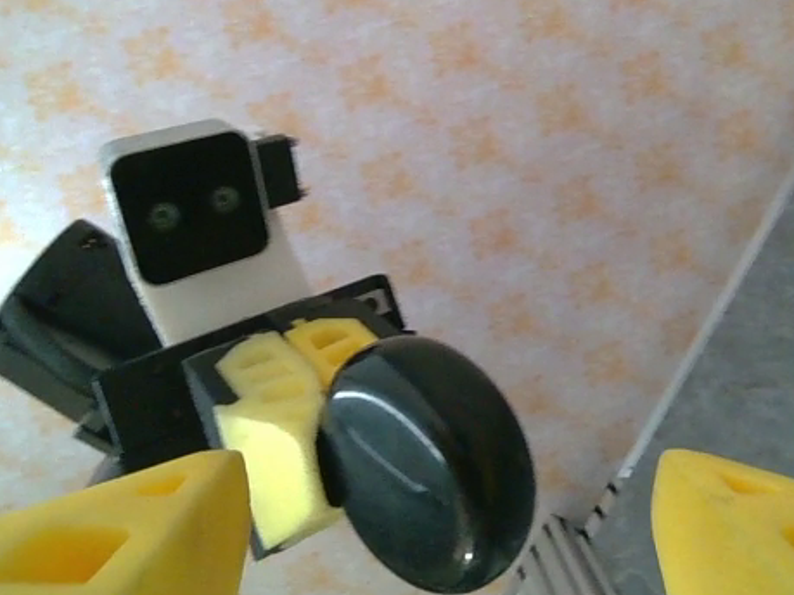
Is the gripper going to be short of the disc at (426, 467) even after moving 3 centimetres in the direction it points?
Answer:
No
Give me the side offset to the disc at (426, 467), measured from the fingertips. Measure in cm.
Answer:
left 0.4
